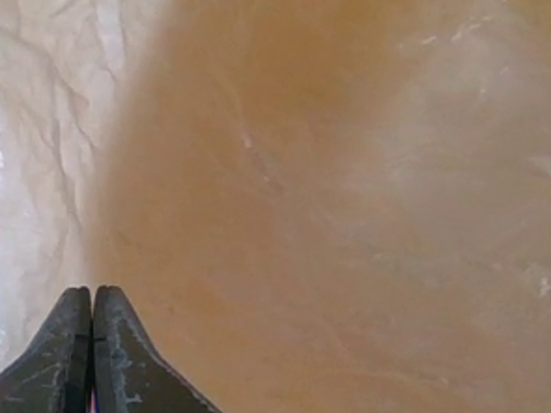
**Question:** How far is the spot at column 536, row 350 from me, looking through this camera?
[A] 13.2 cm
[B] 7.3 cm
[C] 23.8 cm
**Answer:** C

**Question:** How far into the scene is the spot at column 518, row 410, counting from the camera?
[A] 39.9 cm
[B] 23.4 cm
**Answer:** B

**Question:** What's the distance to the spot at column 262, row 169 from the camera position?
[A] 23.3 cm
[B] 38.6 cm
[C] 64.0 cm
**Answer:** A

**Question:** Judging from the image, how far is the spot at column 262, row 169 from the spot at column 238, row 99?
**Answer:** 2.1 cm

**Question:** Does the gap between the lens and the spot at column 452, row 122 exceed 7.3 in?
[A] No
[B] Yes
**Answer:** B

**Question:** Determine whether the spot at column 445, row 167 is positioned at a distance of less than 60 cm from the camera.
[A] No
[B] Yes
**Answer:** B

